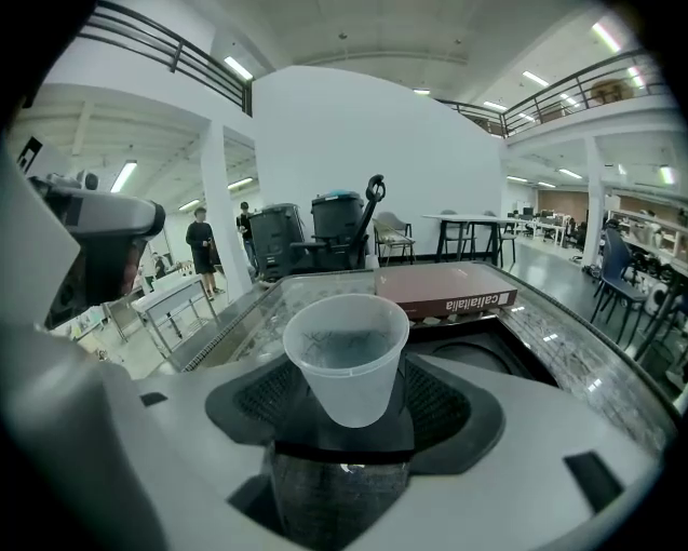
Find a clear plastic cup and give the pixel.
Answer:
(345, 350)

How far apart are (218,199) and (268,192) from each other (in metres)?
0.86

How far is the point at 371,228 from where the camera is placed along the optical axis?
226.4cm

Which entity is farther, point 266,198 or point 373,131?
point 266,198

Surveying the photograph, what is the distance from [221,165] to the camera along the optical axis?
1513 millimetres

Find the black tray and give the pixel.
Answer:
[485, 355]

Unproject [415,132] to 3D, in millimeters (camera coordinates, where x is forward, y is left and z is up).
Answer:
(1746, -1000, 2022)

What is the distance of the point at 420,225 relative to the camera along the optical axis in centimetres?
221.4

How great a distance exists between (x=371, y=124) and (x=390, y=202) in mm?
1168

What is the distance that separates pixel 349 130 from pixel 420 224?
170.1 centimetres

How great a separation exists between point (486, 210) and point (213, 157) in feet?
12.81

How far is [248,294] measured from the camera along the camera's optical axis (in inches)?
77.80

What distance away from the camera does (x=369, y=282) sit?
407 mm

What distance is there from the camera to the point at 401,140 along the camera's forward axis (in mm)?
1821

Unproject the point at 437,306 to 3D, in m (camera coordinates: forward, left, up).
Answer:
(0.218, -0.138, -0.046)

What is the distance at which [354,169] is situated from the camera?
2036 mm

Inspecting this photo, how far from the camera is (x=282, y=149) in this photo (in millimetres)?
2014

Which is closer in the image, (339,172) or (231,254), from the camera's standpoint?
(231,254)

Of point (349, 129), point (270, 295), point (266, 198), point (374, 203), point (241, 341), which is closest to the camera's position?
point (241, 341)

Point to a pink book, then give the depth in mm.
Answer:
(447,293), 227 mm
